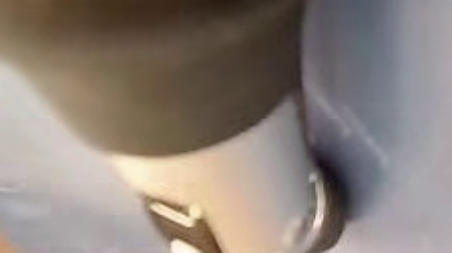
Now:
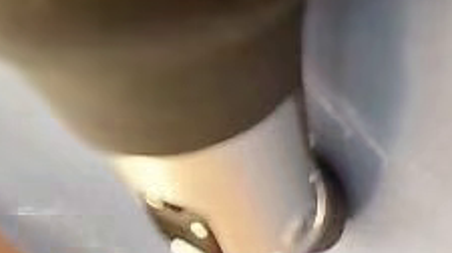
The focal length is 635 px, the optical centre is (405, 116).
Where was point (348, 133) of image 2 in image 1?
moved
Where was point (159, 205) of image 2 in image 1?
on the gripper
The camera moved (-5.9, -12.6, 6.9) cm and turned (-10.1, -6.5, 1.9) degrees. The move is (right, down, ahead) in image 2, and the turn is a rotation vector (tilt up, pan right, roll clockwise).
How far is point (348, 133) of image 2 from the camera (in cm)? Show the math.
Same point in image 1: it moved, so can't triangulate
Estimated depth ≈ 10.8 cm
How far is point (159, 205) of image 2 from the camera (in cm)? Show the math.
Same point in image 1: it moves with the camera, so can't triangulate
Estimated depth ≈ 9.2 cm
